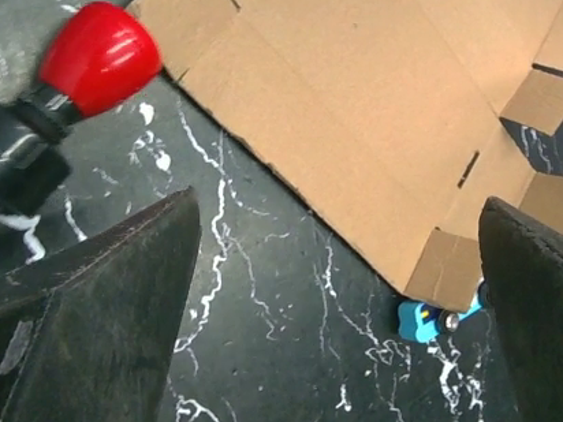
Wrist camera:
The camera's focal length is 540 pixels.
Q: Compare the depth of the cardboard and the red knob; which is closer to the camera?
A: The red knob
